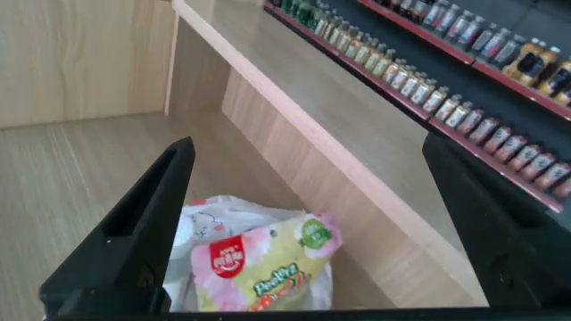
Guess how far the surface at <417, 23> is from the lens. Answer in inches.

~73.3 in.

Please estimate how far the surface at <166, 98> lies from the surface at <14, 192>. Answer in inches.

~12.4 in.

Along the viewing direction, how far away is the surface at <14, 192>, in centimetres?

~41.2 cm.

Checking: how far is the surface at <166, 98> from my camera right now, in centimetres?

~63.4 cm.

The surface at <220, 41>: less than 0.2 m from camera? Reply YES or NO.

NO.

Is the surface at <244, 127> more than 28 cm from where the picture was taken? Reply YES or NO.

YES.

